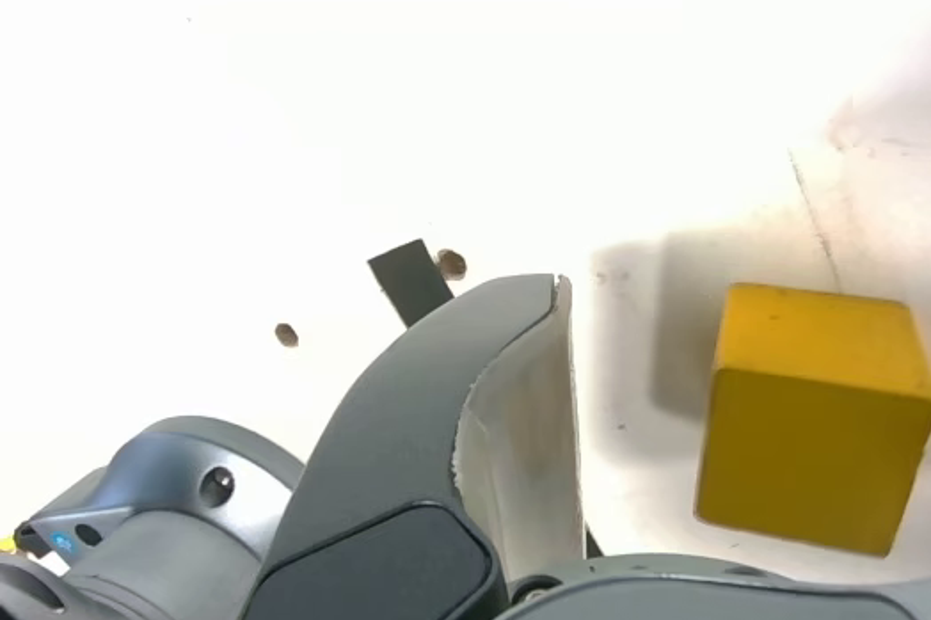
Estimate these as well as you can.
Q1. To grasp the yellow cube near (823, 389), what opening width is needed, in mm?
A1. Width-wise, the yellow cube near (823, 389) comes in at 40 millimetres.

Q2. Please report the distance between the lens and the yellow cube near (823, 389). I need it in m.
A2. Measured from the camera, the yellow cube near (823, 389) is 0.129 metres away.

